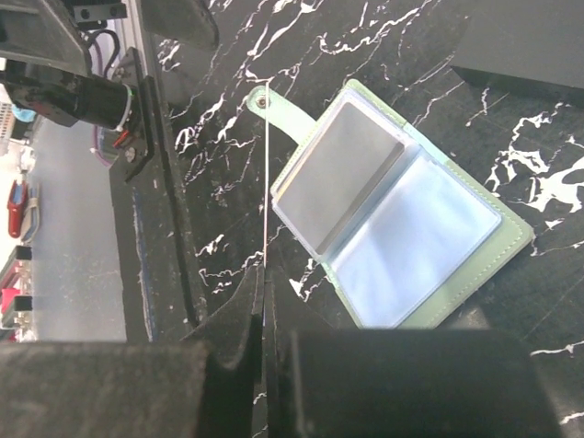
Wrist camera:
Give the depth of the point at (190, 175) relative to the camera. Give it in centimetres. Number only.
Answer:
40.6
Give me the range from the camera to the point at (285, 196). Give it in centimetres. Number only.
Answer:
28.0
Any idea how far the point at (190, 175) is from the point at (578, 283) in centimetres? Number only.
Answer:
33.1
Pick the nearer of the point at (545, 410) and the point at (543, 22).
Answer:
point at (545, 410)
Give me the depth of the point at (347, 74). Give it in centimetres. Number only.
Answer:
28.3
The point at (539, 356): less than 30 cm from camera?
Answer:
yes
